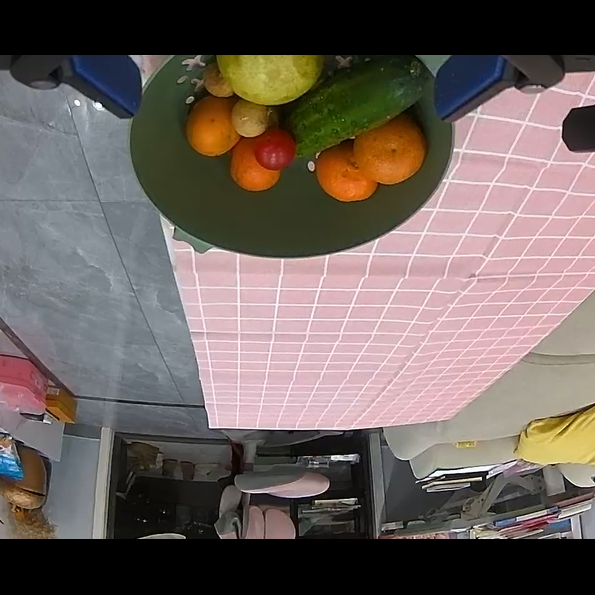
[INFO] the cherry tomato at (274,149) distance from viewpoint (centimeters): 29.5
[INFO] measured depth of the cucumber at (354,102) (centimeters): 25.0
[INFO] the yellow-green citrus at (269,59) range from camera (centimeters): 22.4
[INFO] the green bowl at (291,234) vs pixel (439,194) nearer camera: green bowl at (291,234)
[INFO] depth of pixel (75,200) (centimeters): 98.0
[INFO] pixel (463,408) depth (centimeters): 108.2
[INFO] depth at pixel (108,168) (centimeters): 90.6
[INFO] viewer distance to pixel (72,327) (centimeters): 154.3
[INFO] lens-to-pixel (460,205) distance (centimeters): 42.6
